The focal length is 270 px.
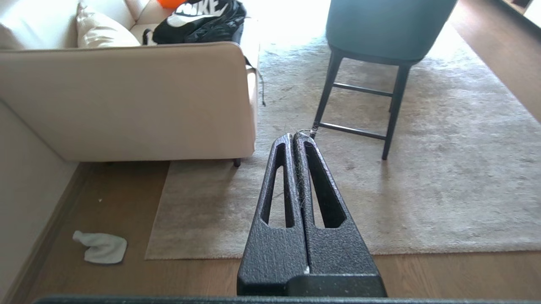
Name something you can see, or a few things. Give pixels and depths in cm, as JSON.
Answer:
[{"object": "cloth", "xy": [102, 247], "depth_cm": 107.3}, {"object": "floor", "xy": [127, 198], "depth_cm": 125.1}]

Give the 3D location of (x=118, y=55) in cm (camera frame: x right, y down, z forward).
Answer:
(-45.4, -29.5, 80.4)

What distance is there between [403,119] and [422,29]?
71.4cm

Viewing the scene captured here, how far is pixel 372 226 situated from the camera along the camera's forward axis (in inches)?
44.45

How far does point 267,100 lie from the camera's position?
1648 millimetres

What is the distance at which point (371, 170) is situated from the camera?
4.279ft

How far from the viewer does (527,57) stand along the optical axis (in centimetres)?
187.6

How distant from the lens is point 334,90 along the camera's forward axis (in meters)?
1.69

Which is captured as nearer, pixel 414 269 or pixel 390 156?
pixel 414 269

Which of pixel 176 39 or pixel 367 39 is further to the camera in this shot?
pixel 176 39

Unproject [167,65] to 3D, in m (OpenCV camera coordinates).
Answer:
(-0.318, -0.274, 0.832)

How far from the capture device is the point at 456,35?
2067mm

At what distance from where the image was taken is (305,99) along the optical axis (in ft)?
5.38

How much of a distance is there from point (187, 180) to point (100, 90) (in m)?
0.55

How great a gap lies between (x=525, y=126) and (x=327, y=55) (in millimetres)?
1222

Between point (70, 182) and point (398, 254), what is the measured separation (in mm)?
1454

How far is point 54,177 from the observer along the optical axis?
115.5 centimetres

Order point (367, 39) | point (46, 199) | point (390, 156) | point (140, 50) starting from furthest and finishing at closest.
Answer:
point (390, 156) > point (46, 199) > point (367, 39) > point (140, 50)
